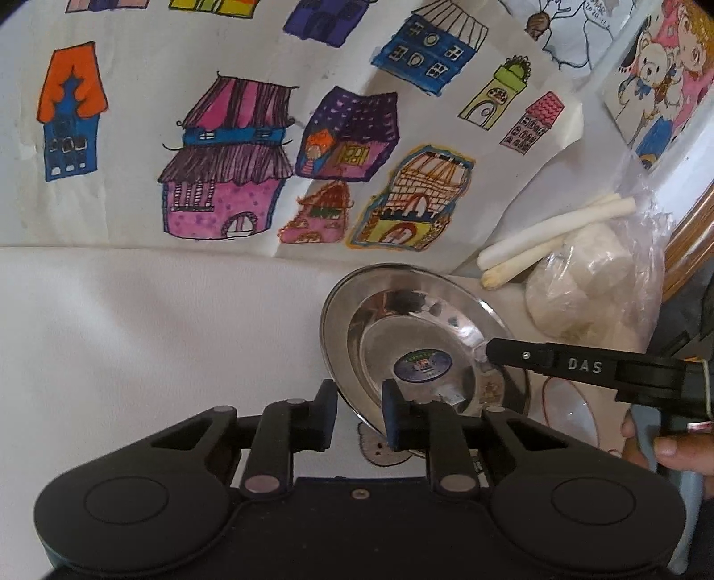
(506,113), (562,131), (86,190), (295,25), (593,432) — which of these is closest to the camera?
(295,25)

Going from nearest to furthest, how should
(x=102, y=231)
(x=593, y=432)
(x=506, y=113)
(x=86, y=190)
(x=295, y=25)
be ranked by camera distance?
(x=295, y=25), (x=86, y=190), (x=102, y=231), (x=506, y=113), (x=593, y=432)

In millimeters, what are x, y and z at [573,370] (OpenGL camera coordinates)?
(118, -35, -155)

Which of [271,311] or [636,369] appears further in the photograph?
[271,311]

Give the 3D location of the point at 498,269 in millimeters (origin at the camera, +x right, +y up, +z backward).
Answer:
(145, 40, -328)

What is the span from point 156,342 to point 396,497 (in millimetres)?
152

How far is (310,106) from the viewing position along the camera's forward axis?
154mm

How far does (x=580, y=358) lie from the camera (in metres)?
0.152

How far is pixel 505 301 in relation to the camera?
1.136 ft

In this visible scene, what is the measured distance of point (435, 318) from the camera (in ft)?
0.784

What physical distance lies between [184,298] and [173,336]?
0.027m

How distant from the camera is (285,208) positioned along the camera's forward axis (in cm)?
20.7

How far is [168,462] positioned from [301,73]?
0.561 feet

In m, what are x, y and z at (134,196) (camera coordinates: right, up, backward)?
(-0.131, 0.065, -0.154)

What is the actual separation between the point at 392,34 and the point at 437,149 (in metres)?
0.092

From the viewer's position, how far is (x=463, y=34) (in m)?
0.136

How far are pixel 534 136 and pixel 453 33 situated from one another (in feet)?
0.398

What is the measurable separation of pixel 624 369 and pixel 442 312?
0.136 metres

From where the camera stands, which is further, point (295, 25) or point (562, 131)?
point (562, 131)

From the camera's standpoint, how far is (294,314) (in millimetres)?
210

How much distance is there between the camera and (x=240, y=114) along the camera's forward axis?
14.4 cm

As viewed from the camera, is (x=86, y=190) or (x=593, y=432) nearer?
(x=86, y=190)

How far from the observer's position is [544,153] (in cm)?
23.4
